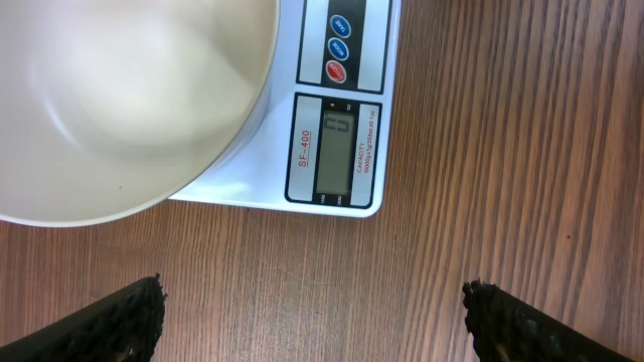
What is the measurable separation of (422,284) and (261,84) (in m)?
0.175

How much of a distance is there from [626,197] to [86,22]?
0.359m

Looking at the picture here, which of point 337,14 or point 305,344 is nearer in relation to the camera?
point 337,14

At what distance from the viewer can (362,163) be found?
20.6 cm

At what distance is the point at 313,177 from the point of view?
20.3cm

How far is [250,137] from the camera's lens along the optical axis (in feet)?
0.656

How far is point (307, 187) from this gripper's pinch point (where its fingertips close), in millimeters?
112

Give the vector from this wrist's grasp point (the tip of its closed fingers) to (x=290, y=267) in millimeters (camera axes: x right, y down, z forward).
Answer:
(-22, 25, 130)

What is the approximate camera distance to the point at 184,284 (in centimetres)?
22.6

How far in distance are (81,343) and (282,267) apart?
0.540ft

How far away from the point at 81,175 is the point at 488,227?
9.61 inches

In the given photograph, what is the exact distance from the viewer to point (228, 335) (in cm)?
22.7

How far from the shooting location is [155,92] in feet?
0.608

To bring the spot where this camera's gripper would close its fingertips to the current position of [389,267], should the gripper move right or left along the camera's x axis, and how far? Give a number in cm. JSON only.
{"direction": "right", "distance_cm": 4.7}

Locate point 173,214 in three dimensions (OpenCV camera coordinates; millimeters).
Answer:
(-104, 23, 225)

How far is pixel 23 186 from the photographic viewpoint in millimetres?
139

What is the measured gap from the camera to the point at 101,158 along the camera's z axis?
17.4cm

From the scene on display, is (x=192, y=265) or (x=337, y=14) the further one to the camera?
(x=192, y=265)

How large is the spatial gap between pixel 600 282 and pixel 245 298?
0.247 m

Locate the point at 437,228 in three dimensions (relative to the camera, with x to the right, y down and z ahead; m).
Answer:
(0.078, 0.032, 0.224)

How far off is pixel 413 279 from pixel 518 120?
13.1 cm

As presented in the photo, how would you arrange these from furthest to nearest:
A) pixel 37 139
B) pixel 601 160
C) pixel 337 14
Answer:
pixel 601 160
pixel 337 14
pixel 37 139

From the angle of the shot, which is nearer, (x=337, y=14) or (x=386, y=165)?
(x=337, y=14)

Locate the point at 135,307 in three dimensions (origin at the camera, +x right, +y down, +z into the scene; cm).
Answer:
(-4.7, 3.1, 8.1)

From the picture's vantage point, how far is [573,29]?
22.0cm

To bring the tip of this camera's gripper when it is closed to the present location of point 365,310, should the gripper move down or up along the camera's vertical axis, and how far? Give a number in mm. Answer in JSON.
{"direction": "down", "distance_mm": 55}

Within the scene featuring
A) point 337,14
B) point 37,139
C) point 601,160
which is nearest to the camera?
point 37,139
